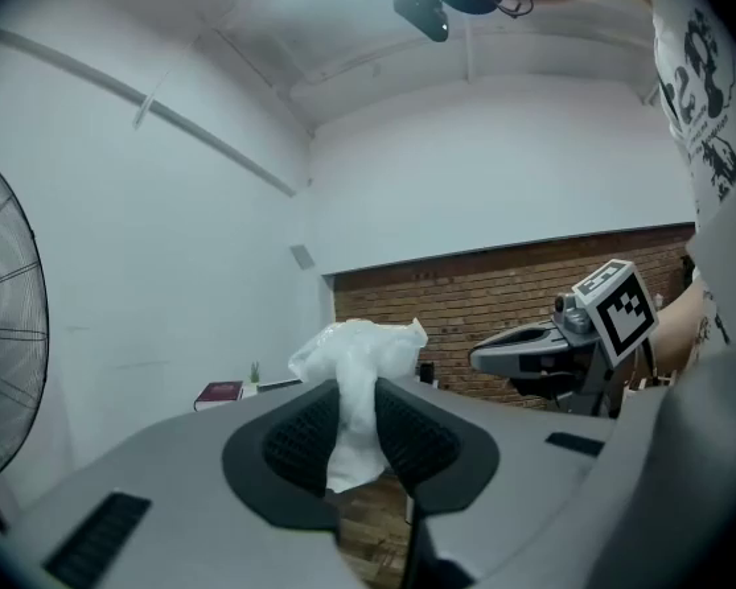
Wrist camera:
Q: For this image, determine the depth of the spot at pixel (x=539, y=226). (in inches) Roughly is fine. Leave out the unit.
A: 47
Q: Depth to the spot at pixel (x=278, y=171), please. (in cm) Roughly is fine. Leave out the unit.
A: 146
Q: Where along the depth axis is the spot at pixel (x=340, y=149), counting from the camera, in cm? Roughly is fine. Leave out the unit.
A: 182
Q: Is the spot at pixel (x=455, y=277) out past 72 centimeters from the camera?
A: yes
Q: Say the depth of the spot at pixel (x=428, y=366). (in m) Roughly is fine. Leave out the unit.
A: 1.51
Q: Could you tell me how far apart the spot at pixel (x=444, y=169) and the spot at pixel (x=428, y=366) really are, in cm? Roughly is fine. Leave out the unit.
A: 163
